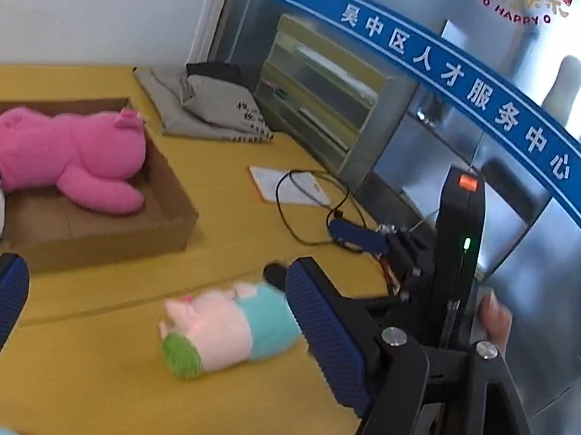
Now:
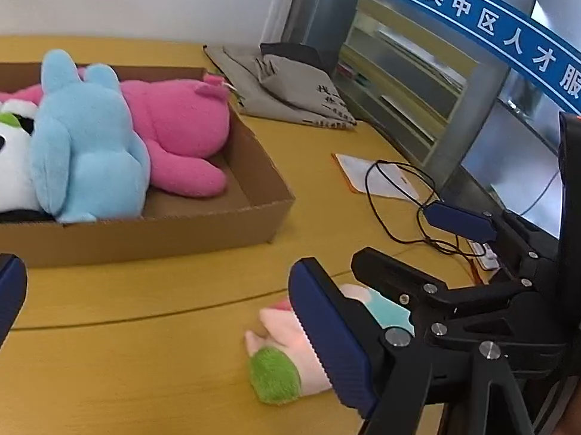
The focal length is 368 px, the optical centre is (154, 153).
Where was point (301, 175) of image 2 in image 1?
[214, 189]
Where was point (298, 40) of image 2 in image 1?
[223, 59]
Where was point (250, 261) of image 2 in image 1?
[164, 266]
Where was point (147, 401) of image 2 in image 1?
[83, 378]
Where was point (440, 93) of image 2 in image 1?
[353, 106]
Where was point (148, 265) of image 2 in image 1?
[79, 273]
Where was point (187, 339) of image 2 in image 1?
[112, 330]
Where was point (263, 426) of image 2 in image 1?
[176, 397]
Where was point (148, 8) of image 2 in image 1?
[82, 35]
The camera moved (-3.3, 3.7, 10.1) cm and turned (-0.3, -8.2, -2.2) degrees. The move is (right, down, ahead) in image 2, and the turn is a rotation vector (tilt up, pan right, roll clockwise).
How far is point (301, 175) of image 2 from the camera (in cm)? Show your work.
In image 1: (214, 189)
Lens distortion: too large to triangulate
Estimated depth: about 59.0 cm
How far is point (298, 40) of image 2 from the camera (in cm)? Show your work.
In image 1: (223, 59)
Lens distortion: too large to triangulate
Estimated depth: about 107.4 cm
